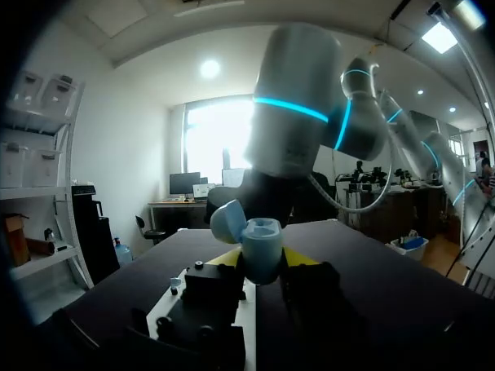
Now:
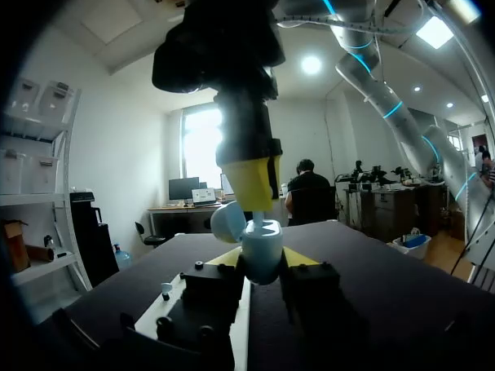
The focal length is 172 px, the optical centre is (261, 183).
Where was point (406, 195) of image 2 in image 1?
[405, 197]
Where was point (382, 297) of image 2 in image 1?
[380, 293]
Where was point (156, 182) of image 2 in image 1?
[157, 176]
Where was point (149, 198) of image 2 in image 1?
[150, 192]
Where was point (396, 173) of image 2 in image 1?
[396, 175]
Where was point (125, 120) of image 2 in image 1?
[127, 114]
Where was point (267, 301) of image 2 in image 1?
[273, 295]
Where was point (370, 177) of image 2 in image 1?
[370, 178]
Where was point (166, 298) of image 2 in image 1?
[174, 292]
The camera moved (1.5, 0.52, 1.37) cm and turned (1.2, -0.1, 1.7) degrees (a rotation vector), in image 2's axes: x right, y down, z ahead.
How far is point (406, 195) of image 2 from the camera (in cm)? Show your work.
Same point in image 1: (405, 197)
Lens distortion: too large to triangulate
Estimated depth: about 120.4 cm
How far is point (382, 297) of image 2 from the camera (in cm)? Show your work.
Same point in image 1: (380, 293)
Lens distortion: too large to triangulate
Estimated depth: about 16.1 cm
